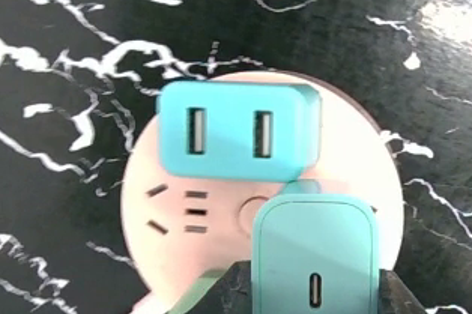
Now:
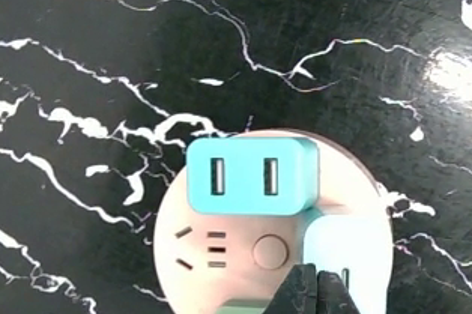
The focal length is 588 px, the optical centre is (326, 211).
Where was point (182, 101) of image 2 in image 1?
[133, 25]
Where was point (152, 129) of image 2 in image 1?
[99, 60]
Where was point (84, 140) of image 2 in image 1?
[20, 74]
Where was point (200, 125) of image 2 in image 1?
[156, 54]
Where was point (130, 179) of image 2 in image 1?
[76, 120]
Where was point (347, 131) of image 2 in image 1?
[330, 58]
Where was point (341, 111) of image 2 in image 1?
[322, 35]
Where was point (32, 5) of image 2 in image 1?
out of view
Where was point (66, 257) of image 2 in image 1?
[9, 212]
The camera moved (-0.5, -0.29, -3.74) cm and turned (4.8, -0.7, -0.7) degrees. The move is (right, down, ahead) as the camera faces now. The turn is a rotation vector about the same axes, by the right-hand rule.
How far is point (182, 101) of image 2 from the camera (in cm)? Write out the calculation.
Match in image 1: (133, 25)
Lens distortion: small
Without the rotation = (133, 25) rotated by (-4.8, 0.7, 0.7) degrees = (147, 76)
Disparity in x = 147 - 182 = -35 px
Pixels from centre = 147 - 326 = -179 px
Depth = (focal length * move right - pixels from centre * move ahead) / disparity = (588 * (-0.5) - (-179) * (-3.74)) / (-35) = (-294 - 669.46) / (-35) = -963.46 / (-35) = 27.5 cm
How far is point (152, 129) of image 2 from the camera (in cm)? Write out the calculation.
Match in image 1: (99, 60)
Lens distortion: small
Without the rotation = (99, 60) rotated by (-4.8, 0.7, 0.7) degrees = (113, 109)
Disparity in x = 113 - 152 = -39 px
Pixels from centre = 113 - 326 = -213 px
Depth = (focal length * move right - pixels from centre * move ahead) / disparity = (588 * (-0.5) - (-213) * (-3.74)) / (-39) = (-294 - 796.62) / (-39) = -1090.62 / (-39) = 28.0 cm
